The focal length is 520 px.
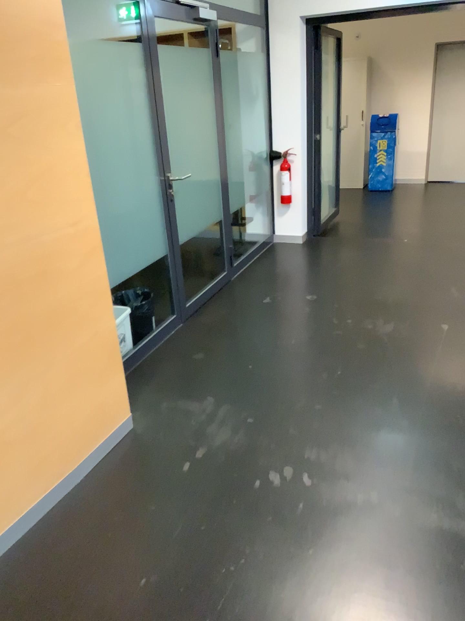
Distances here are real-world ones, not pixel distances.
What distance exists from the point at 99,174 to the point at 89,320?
92 centimetres

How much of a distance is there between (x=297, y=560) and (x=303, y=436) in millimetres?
706

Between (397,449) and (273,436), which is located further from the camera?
(273,436)

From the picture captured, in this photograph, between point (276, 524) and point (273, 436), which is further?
point (273, 436)

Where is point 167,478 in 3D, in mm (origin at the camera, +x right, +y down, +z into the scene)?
(-270, 730, 2172)

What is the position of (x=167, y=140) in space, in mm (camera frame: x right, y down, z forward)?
(-406, -1028, 3266)

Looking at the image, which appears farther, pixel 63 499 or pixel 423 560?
pixel 63 499

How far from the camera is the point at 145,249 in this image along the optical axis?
3.18 m

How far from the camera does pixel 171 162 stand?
11.0 feet

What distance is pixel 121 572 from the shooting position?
171 cm

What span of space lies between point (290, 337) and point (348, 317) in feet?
1.62

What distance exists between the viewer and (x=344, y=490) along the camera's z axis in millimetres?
2047

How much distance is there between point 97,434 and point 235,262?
2559mm

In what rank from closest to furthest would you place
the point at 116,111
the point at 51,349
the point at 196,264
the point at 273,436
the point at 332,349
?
the point at 51,349
the point at 273,436
the point at 116,111
the point at 332,349
the point at 196,264

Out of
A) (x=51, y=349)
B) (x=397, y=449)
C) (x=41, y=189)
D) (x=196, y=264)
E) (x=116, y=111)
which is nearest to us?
(x=41, y=189)

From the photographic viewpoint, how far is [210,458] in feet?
7.48

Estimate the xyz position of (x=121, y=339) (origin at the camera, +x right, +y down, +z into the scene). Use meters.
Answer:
(-0.67, 0.22, 3.15)

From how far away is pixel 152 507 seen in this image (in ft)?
6.57

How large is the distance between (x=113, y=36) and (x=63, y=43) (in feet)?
3.15

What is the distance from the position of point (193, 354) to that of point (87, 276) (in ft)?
3.97

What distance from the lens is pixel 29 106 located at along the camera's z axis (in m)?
1.75

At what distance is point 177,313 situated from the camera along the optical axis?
139 inches

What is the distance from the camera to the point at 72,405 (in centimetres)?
211
